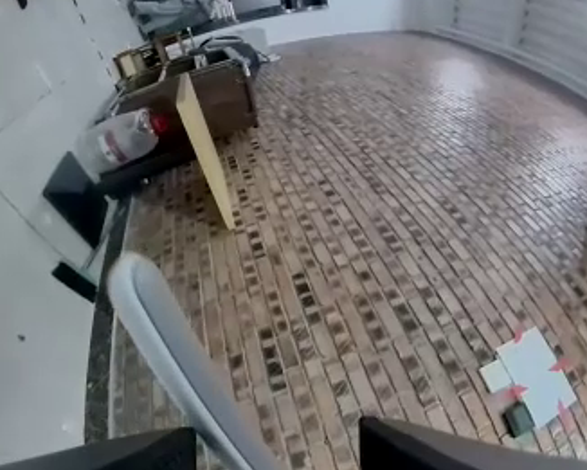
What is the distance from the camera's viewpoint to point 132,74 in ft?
7.690

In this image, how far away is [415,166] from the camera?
4.821 ft

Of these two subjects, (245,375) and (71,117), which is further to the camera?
(71,117)

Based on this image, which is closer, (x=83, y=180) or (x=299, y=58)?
(x=83, y=180)

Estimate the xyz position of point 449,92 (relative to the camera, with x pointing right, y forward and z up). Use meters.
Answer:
(1.426, 2.312, 1.370)

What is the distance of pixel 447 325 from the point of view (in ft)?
2.676

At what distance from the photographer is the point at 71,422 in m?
0.608

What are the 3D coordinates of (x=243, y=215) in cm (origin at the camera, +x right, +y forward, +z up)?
(-24.0, 133.0, 10.0)

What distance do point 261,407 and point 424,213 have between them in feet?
3.463

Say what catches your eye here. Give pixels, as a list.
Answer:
- taped white paper (530, 371)
- grey handle (197, 382)

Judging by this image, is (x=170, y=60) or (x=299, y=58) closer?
(x=170, y=60)

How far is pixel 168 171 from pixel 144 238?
25.30 inches

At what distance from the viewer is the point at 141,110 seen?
137.4 cm

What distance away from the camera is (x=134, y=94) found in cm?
164.6

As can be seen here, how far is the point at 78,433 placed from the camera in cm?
61.1

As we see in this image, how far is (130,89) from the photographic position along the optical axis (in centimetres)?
194.2

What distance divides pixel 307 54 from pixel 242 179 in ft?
10.839

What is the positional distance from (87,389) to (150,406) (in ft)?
0.983
